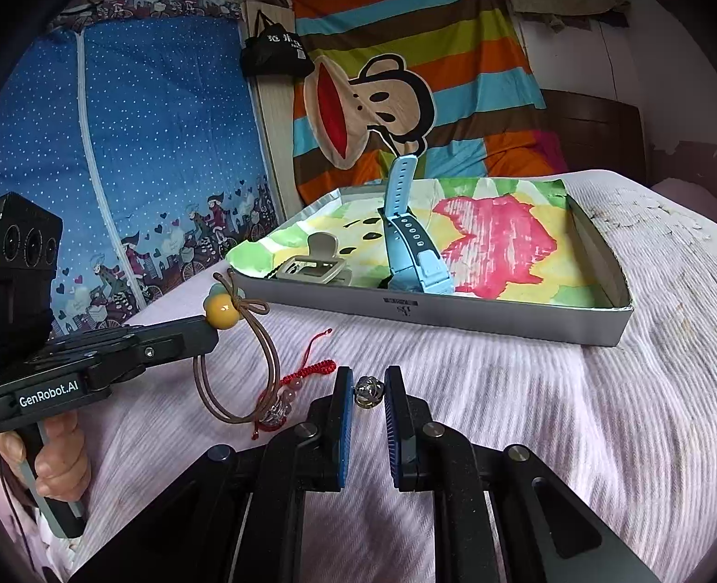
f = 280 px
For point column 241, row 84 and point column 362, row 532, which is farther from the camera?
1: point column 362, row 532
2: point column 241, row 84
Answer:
2
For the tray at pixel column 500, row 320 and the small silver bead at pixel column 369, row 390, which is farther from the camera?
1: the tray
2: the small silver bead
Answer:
1
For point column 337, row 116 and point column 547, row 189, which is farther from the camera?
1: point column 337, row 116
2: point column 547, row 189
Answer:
1
